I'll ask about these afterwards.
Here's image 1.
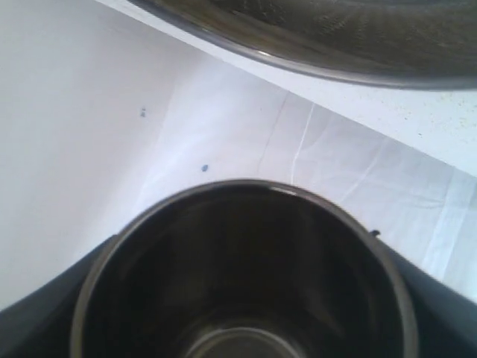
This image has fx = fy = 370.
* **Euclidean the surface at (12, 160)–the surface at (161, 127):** 18.3 centimeters
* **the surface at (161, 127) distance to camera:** 50.5 centimeters
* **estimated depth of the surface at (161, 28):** 43.6 centimeters
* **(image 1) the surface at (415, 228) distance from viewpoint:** 69.4 centimeters
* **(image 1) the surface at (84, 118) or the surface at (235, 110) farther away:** the surface at (235, 110)
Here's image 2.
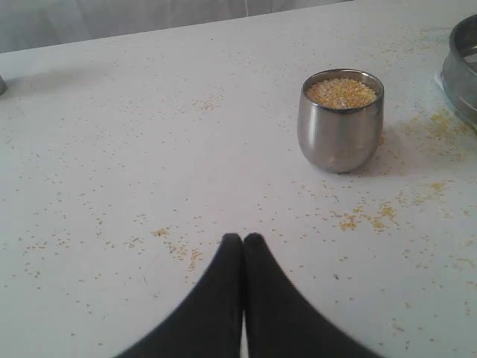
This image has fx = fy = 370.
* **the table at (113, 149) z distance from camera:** 41.3 centimeters
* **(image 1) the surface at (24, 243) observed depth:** 45.8 centimeters
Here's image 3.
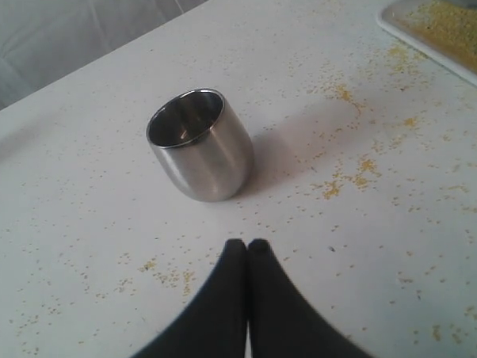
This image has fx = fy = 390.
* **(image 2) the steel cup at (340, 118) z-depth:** 29.0 centimeters
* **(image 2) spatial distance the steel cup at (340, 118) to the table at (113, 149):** 25.4 centimeters
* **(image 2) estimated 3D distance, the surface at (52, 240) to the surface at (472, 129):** 41.0 centimeters
